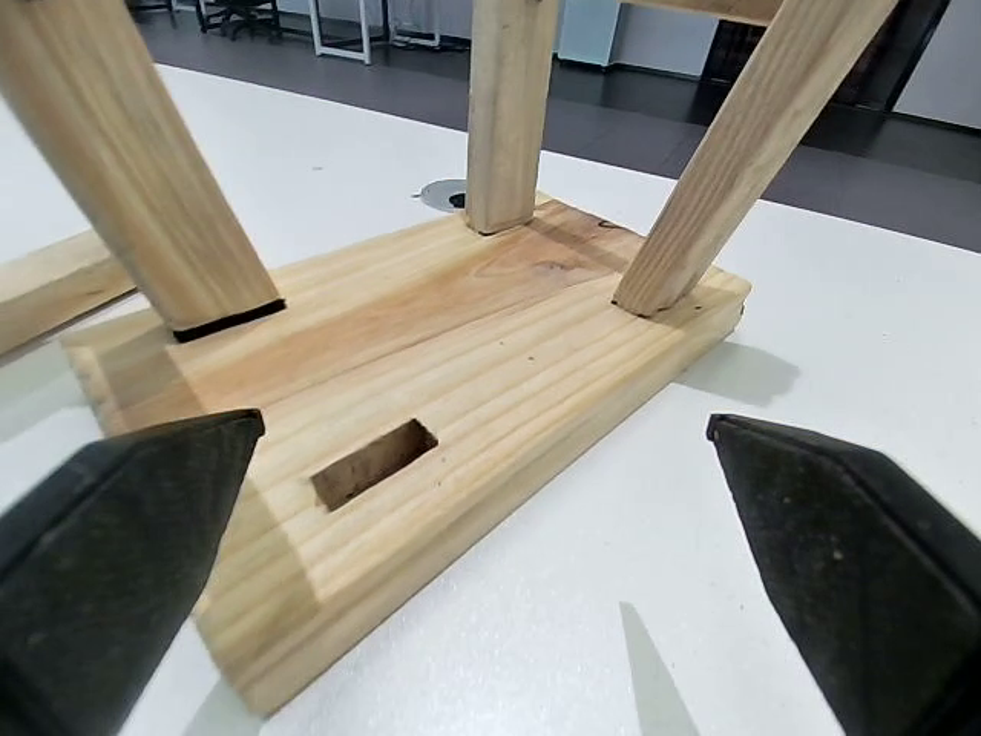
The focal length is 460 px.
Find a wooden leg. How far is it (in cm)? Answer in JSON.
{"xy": [813, 45], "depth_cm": 12.6}
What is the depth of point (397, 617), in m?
0.129
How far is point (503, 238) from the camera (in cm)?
24.6
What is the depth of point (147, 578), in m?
0.065
